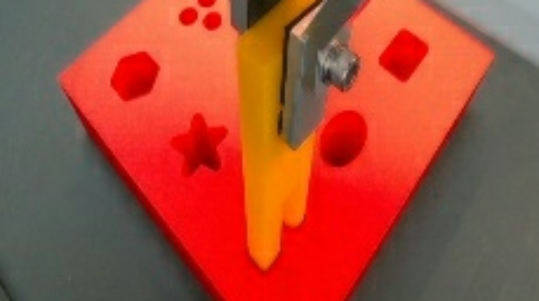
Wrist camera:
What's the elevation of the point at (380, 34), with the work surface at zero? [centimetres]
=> 5 centimeters
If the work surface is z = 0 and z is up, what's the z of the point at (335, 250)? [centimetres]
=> 5 centimeters
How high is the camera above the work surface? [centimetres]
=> 25 centimeters
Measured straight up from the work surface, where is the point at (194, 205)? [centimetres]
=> 5 centimeters
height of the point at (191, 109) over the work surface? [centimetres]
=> 5 centimeters
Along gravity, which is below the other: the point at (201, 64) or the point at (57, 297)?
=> The point at (57, 297)
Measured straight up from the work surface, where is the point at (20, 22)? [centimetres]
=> 0 centimeters
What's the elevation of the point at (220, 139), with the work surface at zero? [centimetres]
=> 4 centimeters
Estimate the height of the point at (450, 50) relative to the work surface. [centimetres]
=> 5 centimeters
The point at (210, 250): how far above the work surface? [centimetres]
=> 5 centimeters
